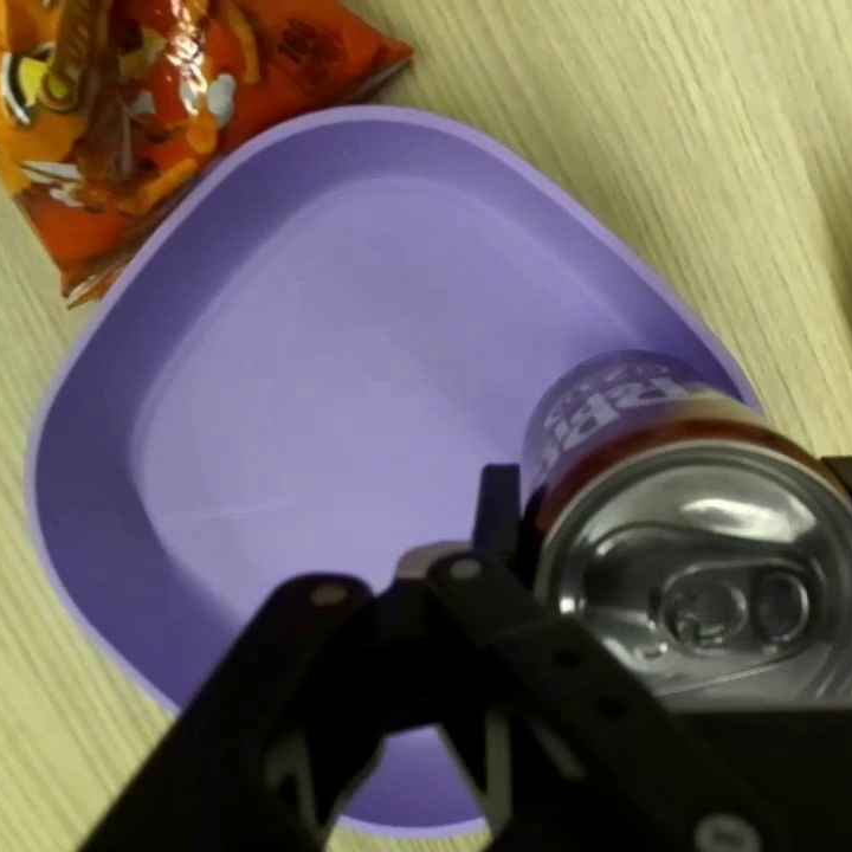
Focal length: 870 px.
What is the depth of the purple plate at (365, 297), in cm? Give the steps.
Real size ≈ 17.6 cm
Edges: (31, 520), (596, 222)
Size in pixels = √((596 − 31)² + (520 − 222)²) = 639 px
Distance = focal length × real size / size in pixels = 870 × 17.6 / 639 = 24.0 cm
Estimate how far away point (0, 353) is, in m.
0.263
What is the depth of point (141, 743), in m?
0.290
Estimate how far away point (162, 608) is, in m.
0.262
